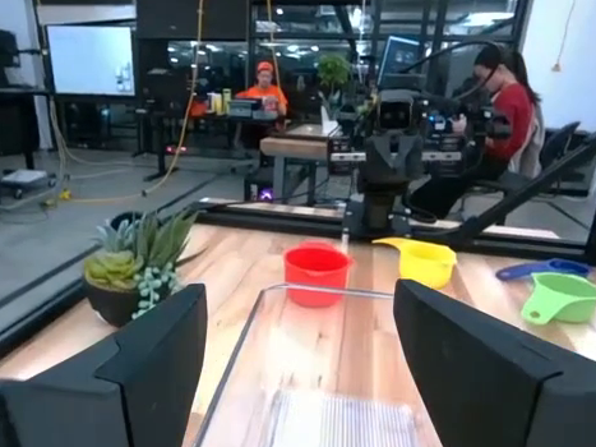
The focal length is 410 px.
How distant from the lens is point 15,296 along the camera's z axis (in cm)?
194.2

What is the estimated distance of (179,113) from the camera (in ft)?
11.899

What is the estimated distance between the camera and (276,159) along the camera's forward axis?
2.019 meters

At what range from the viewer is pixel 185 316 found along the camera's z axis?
82mm

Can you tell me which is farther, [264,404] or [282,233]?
[282,233]

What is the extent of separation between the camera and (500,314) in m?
0.533

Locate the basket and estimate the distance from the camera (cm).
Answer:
(310, 376), 39.5 cm

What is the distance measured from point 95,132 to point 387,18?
325.6 centimetres

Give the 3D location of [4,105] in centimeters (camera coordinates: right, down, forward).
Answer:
(-257.6, -103.9, 340.2)

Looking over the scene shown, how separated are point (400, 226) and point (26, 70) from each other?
14.277ft

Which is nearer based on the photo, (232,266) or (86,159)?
(232,266)

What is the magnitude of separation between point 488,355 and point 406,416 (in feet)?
1.059

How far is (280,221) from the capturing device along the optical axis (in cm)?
79.4

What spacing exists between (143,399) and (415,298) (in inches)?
2.44

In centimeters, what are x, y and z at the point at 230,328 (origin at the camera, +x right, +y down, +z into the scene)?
(-7.7, 11.9, 46.0)

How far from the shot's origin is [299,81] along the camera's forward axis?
11.670 feet

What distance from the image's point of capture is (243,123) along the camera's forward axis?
3412 millimetres

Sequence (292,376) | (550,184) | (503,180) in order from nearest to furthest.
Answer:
1. (292,376)
2. (550,184)
3. (503,180)
